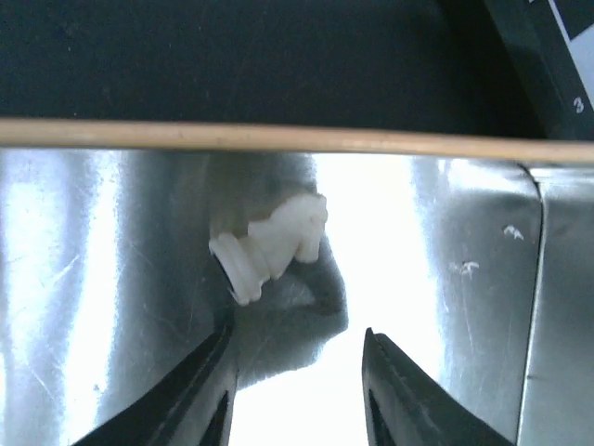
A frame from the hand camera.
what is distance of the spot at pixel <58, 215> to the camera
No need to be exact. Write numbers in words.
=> nine centimetres
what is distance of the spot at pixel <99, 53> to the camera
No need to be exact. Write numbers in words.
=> nine centimetres
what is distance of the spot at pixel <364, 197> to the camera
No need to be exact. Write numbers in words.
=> ten centimetres
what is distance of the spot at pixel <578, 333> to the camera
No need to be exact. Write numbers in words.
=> ten centimetres
